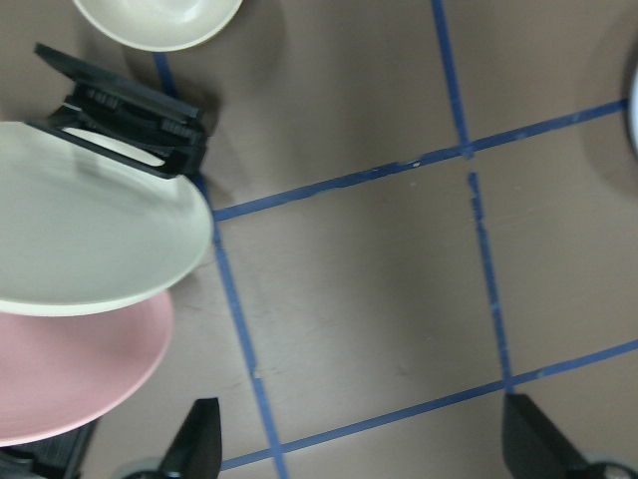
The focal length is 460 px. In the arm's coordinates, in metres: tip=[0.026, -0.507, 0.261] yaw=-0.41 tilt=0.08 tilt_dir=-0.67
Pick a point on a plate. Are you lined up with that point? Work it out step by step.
Plate: pixel (72, 368)
Where the gripper would land: (313, 264)
Gap right in the picture ≈ -0.173 m
Gap up in the picture ≈ -0.048 m
Picture right, in the arm's axes = (cos(yaw), sin(yaw)) = (cos(-0.41), sin(-0.41)) = (0.917, -0.399)
Picture up, in the arm's axes = (-sin(yaw), cos(yaw)) = (0.399, 0.917)
Move = gap right · picture right + gap up · picture up = -0.173 · (0.917, -0.399) + (-0.048) · (0.399, 0.917) = (-0.178, 0.025) m
Target = tip + move = (0.026, -0.507) + (-0.178, 0.025) = (-0.152, -0.482) m
Distance to move = √((-0.178)² + 0.025²) = 0.180 m
Lined up (within 0.02 m)? 0.180 ≥ 0.02, so no
